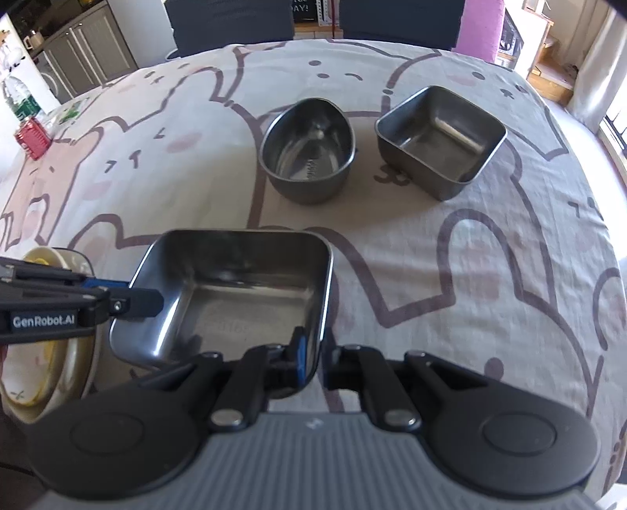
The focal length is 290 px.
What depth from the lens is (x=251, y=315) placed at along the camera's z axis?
0.177 metres

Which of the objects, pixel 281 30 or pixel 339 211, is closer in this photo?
pixel 339 211

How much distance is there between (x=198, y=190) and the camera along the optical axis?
293 mm

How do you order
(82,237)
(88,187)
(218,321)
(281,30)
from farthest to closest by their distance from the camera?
(281,30), (88,187), (82,237), (218,321)

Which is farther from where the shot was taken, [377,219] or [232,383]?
[377,219]

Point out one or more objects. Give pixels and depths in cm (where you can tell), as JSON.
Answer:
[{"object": "worktop", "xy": [451, 275], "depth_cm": 23.6}, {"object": "yellow ring", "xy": [48, 353]}, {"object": "oval steel bowl", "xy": [308, 151], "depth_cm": 29.5}, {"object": "smaller square steel bowl", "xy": [441, 141], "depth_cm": 29.6}]

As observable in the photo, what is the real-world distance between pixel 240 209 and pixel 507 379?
295mm

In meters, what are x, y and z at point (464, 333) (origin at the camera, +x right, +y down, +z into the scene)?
(0.126, 0.056, 0.216)

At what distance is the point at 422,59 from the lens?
0.380 meters

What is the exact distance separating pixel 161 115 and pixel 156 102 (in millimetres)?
51

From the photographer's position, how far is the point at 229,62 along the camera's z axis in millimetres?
406

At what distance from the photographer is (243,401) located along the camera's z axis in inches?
2.49

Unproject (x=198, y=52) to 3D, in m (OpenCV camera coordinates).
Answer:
(-0.386, -0.715, 0.728)

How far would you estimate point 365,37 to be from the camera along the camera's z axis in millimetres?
741

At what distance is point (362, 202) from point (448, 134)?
0.509 ft

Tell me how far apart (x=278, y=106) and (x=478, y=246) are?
29.4 centimetres

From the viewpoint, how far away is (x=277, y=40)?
0.729 metres

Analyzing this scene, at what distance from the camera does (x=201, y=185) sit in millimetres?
296
